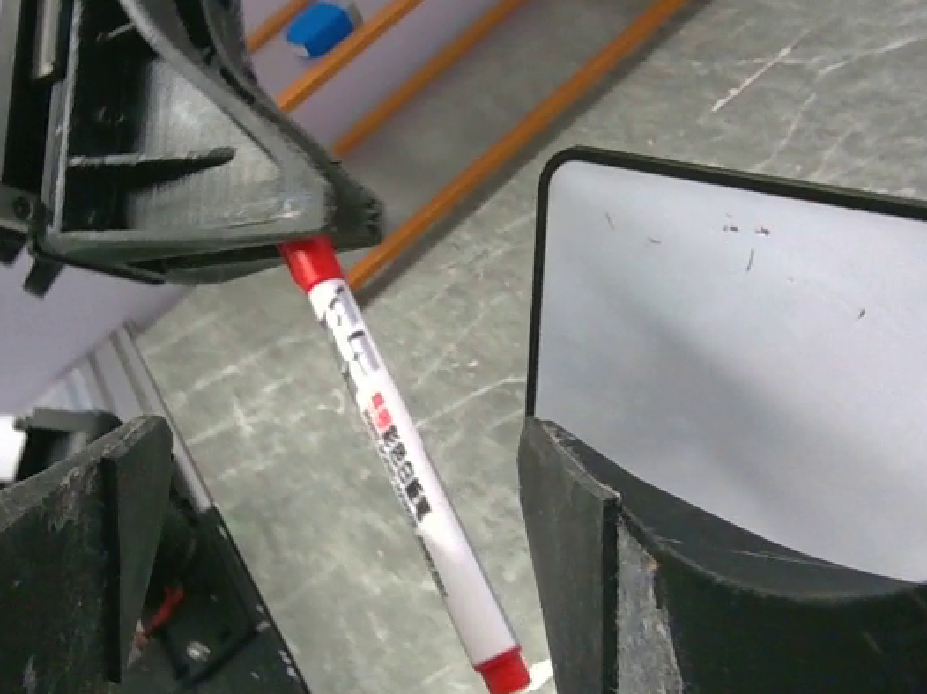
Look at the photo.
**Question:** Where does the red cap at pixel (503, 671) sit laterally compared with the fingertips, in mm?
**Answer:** 31 mm to the right, approximately.

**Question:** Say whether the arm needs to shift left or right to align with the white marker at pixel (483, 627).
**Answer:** Confirmed: right.

